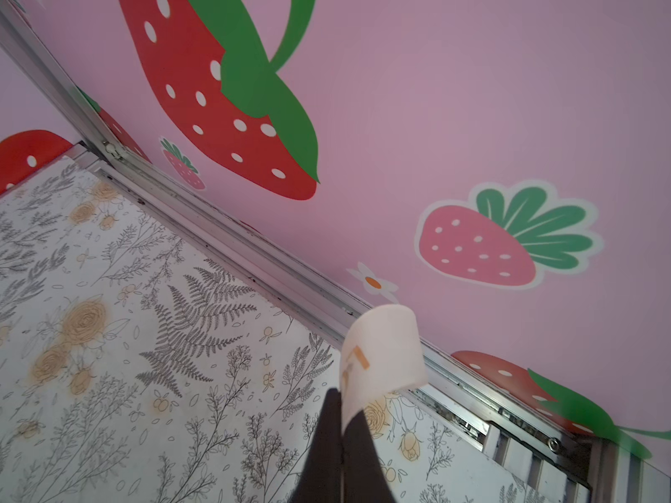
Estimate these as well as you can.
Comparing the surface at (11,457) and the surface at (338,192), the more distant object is the surface at (11,457).
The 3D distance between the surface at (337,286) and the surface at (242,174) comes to 15.0 cm.
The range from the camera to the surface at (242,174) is 27.0 cm.
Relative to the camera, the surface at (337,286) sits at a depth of 32.3 cm.
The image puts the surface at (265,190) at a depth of 26.7 cm.
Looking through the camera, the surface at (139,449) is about 24.7 cm away.
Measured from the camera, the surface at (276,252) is 33.6 cm away.
